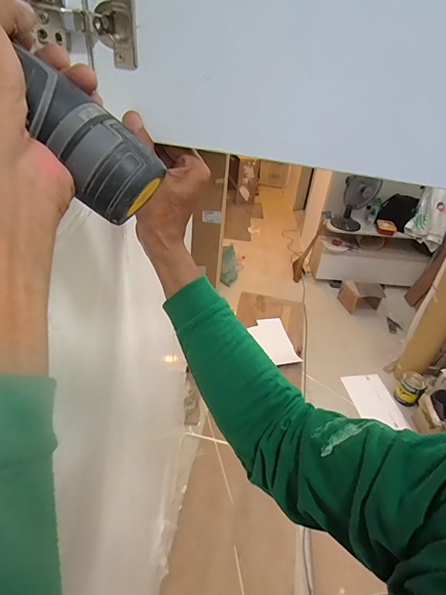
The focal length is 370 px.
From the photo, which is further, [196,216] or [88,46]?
[196,216]

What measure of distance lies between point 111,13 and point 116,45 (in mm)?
25

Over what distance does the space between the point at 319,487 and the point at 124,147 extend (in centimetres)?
31.4

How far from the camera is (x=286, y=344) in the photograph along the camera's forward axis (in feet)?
9.594

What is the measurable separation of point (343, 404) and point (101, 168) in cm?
276.3

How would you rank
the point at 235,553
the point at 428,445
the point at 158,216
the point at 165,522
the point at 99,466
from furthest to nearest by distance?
1. the point at 235,553
2. the point at 165,522
3. the point at 99,466
4. the point at 158,216
5. the point at 428,445

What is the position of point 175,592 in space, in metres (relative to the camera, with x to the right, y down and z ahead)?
(-0.201, 1.272, 1.651)

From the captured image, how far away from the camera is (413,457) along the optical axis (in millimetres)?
281

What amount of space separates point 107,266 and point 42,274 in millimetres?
245

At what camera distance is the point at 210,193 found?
6.726 ft

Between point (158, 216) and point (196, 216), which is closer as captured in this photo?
point (158, 216)

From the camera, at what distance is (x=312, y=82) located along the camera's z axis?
0.893 m

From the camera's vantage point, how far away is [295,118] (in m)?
1.023

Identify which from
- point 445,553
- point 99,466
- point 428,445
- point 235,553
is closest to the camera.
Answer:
point 445,553

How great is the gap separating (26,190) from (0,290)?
4.5 centimetres

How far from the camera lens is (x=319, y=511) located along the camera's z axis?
34.7 cm

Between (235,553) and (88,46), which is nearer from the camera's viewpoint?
(88,46)

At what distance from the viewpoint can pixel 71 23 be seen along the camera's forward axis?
1.050 ft

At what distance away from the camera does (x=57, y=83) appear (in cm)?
18.8

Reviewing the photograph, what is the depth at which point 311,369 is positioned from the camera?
2.796 metres

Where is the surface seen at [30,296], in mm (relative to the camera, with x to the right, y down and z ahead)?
(-84, -1, 164)

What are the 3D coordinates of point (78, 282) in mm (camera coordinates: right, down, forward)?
(-131, -14, 341)

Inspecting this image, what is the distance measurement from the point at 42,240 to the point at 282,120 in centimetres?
104.4
